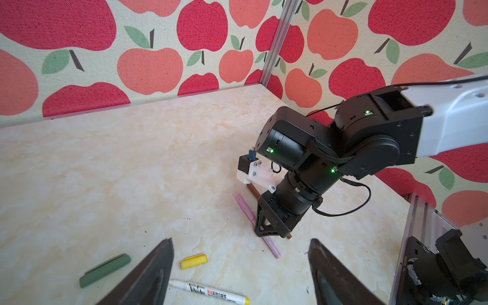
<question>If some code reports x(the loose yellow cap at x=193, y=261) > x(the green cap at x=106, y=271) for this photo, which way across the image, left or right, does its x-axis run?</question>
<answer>Right.</answer>
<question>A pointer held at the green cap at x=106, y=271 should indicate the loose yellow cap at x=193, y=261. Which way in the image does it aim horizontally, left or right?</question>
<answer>Right.</answer>
